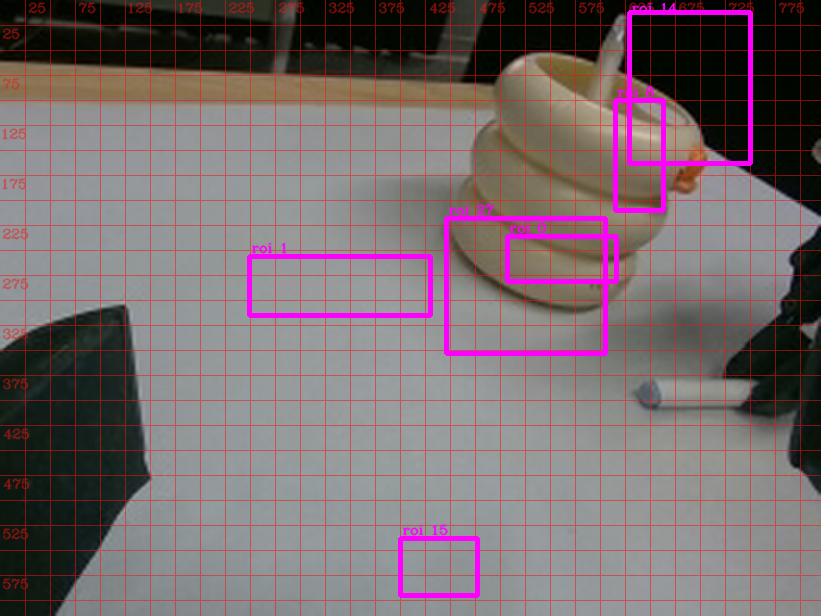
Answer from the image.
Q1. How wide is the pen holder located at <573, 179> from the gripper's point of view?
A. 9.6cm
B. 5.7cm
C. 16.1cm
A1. A

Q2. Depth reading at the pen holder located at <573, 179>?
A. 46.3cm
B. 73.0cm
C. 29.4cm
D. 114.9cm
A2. C

